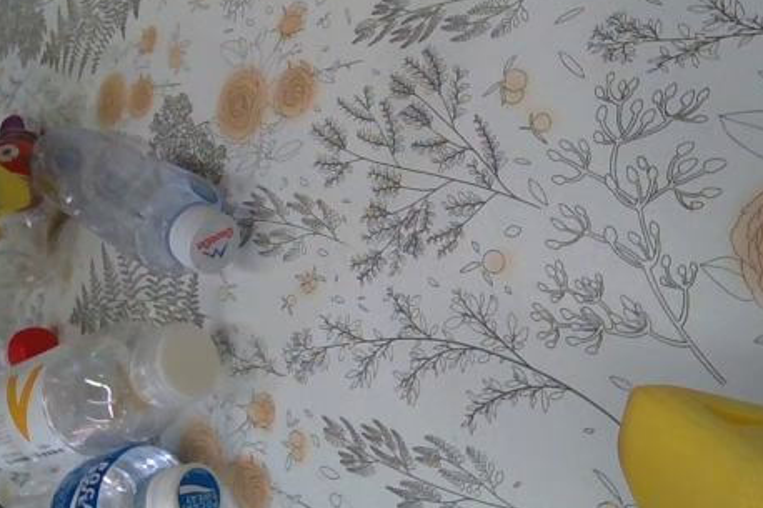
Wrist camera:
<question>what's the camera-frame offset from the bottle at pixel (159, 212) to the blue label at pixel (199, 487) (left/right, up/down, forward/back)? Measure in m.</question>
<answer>0.024 to the right; 0.126 down; 0.028 back</answer>
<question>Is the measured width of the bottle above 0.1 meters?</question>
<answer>Nope.</answer>
